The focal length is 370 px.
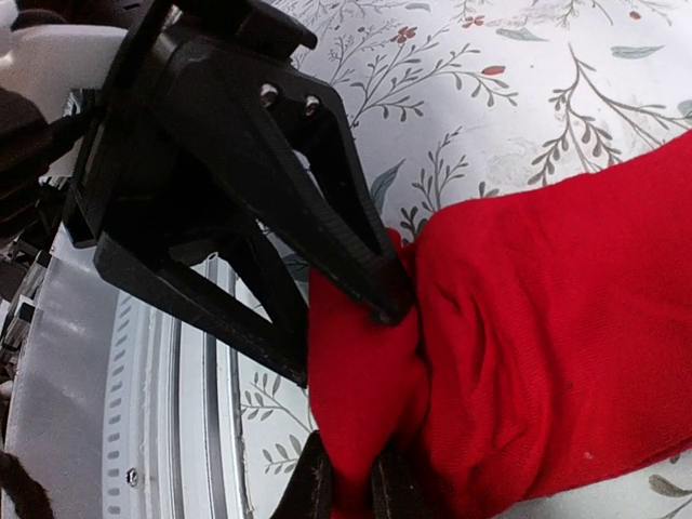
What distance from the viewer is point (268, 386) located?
0.132 meters

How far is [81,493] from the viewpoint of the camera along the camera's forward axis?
16.7 centimetres

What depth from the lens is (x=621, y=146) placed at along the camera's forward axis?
0.097m

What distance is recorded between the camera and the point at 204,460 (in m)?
0.131

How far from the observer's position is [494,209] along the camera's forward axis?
0.105m

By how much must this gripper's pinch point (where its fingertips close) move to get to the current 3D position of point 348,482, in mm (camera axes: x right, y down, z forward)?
(-1, -5, -26)

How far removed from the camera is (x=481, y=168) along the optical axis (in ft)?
0.412

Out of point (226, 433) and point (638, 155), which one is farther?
point (226, 433)

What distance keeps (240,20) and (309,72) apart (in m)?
0.173

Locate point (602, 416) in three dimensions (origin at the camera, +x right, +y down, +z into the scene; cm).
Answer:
(5.9, 3.7, 6.6)

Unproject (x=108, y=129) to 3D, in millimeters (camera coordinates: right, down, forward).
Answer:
(-65, -35, 81)

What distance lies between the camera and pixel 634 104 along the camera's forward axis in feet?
0.326

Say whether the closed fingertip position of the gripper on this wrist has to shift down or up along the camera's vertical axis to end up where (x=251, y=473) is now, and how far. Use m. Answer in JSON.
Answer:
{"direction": "down", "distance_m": 0.027}

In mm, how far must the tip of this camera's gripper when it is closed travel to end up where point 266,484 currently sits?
45

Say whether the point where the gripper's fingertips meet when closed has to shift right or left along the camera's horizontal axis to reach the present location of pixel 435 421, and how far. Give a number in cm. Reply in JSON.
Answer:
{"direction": "right", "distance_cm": 2.0}

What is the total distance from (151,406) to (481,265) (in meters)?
0.172

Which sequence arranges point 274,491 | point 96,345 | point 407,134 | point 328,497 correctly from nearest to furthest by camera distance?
point 328,497 → point 274,491 → point 407,134 → point 96,345

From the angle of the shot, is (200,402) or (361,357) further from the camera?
(200,402)

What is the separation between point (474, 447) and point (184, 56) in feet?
0.354

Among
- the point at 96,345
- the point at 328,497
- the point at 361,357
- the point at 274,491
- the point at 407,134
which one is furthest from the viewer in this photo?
the point at 96,345

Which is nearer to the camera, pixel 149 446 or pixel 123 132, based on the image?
pixel 123 132

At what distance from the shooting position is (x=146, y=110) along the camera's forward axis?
74mm

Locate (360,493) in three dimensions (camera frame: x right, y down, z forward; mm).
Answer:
(3, 49, 65)

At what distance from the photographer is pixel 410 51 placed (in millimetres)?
187

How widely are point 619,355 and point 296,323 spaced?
9.3cm

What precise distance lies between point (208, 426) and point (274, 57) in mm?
145

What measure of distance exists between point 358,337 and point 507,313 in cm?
3.9
